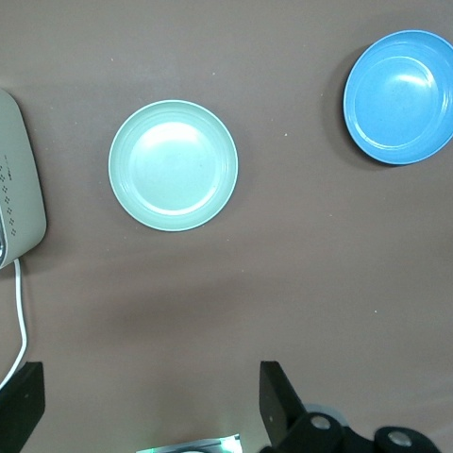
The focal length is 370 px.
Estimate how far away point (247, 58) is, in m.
0.56
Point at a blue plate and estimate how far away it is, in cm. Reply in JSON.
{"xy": [407, 87], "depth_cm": 57.3}
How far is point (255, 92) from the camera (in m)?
0.57
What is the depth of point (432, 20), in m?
0.56
